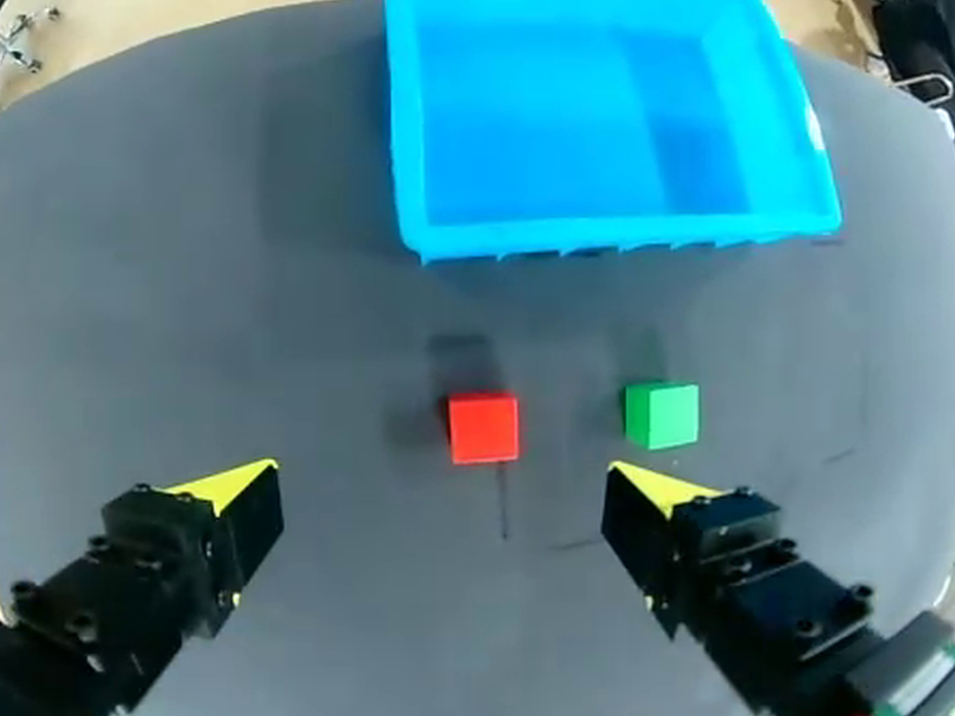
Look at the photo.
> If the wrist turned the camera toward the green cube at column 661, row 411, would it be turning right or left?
Right
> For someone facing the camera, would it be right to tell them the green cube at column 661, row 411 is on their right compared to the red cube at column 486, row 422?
No
